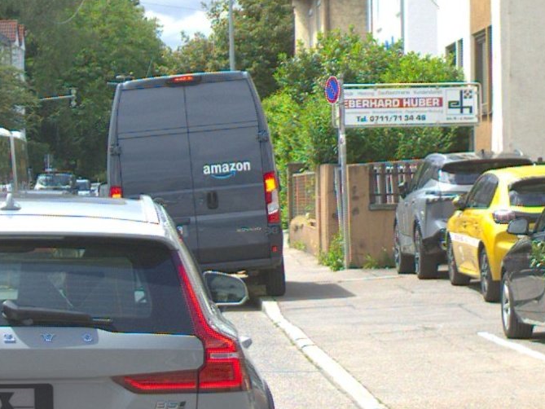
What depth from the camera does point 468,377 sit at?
21028 millimetres

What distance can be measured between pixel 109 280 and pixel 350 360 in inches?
506

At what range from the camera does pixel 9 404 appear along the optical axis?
891cm

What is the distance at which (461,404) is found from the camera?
62.2 feet

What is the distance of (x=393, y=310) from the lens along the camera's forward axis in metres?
31.0

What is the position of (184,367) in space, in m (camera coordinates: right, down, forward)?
(-0.28, 0.52, 8.92)

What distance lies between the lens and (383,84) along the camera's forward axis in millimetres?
47265

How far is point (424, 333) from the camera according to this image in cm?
2697

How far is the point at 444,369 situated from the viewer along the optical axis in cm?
2199

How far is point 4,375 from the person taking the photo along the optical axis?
8.85 meters

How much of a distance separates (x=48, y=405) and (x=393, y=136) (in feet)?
130

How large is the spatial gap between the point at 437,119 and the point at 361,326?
19.4 metres

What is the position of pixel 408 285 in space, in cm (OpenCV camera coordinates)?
(168, 100, 3469)

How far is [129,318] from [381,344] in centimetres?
1508

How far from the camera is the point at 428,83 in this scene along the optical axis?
51.2 m

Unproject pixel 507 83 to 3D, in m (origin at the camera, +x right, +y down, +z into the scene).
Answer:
(3.96, -2.02, 47.39)
